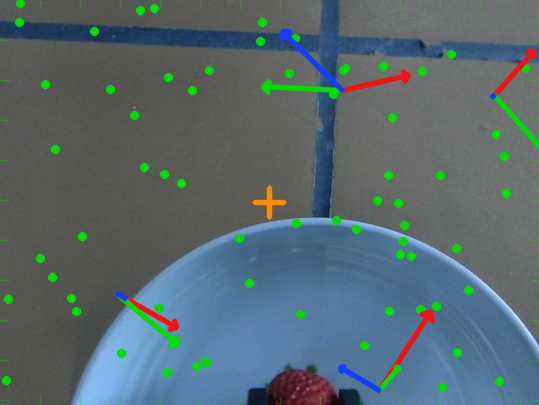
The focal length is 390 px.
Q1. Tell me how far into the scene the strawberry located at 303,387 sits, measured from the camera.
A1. 13.9 centimetres

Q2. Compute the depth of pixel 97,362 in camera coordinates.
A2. 15.9 centimetres

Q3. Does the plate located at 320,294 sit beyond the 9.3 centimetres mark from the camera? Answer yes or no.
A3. yes

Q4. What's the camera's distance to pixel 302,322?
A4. 18.0 centimetres

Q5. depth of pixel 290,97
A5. 19.9 centimetres

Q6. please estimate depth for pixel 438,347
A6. 17.6 centimetres

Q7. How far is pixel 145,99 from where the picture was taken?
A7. 20.0 centimetres

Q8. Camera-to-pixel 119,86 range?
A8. 20.2 centimetres

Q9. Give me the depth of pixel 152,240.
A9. 19.1 centimetres

